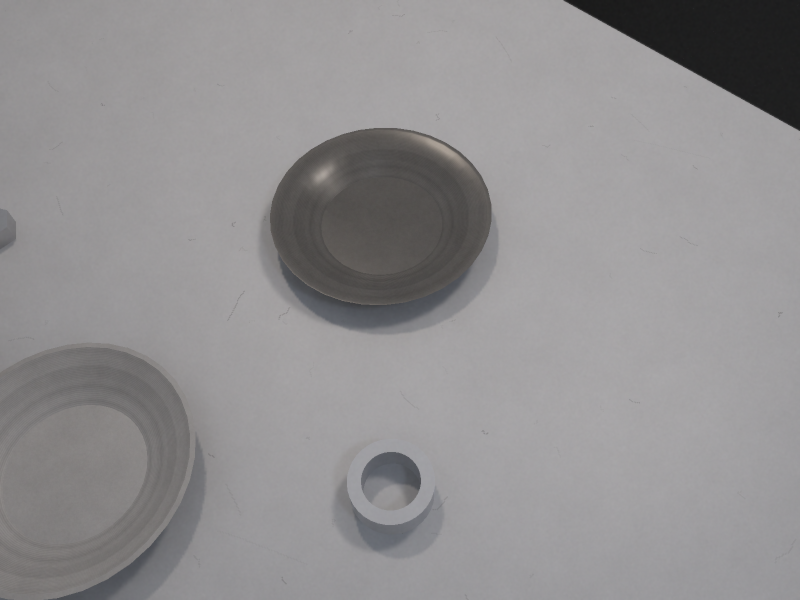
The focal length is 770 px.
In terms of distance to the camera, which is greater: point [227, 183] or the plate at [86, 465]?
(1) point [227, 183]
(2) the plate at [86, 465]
1
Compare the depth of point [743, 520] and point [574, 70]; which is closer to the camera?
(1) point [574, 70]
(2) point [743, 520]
2
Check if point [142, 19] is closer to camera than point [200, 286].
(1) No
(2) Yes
1
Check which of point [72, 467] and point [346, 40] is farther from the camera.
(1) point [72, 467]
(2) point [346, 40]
2
